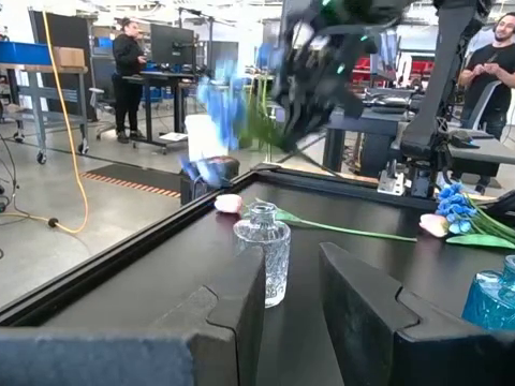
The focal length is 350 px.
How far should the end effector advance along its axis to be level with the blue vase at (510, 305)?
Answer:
Approx. 13.4 cm
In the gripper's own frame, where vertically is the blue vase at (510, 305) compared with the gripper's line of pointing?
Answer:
12.1 cm down
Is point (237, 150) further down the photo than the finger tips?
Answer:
No
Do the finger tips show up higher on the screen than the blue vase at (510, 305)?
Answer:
Yes
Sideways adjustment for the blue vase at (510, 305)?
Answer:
18.9 cm right
